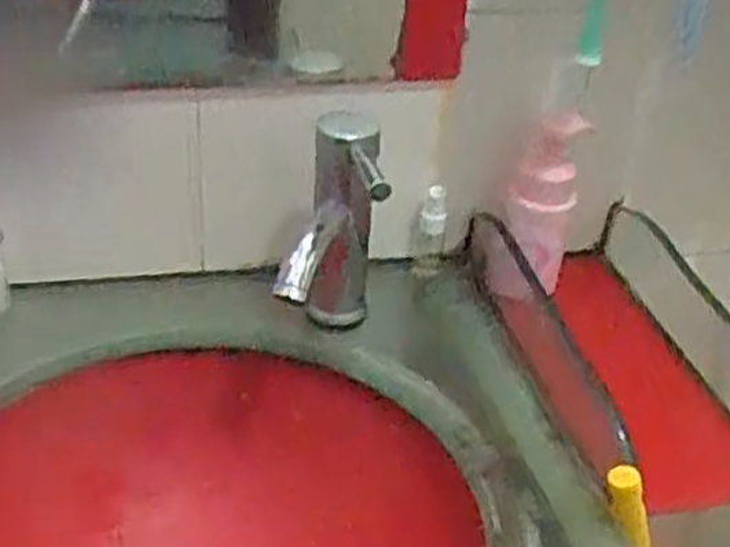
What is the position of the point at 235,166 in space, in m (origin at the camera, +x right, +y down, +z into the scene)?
(-0.129, -0.107, 0.942)

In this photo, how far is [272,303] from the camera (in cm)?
78.6

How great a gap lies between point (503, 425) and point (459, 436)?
0.111 feet

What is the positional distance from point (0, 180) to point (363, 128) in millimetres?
410

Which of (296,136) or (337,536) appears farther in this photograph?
(296,136)

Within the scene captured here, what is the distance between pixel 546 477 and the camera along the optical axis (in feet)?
2.199

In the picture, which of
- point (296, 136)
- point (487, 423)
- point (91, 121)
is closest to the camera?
point (487, 423)

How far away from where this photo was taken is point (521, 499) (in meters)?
0.659

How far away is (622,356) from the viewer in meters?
0.929

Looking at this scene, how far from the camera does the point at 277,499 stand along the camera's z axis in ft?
2.485

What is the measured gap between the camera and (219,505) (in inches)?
29.62

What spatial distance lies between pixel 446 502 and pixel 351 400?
112 mm

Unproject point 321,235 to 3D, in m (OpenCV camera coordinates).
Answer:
(-0.034, -0.029, 0.721)

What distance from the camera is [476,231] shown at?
86.5 cm

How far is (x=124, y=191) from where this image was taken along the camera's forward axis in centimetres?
96.4

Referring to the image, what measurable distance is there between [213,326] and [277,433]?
10.5 cm

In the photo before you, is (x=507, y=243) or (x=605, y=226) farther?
(x=605, y=226)

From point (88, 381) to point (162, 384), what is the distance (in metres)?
0.060

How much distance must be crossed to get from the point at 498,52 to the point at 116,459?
18.23 inches

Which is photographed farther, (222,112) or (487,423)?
(222,112)

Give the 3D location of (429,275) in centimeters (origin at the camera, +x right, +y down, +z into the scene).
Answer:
(6.0, 0.2, 88.5)

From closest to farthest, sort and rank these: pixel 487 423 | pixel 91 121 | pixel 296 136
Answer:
pixel 487 423 → pixel 91 121 → pixel 296 136

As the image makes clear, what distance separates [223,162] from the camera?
3.039 feet
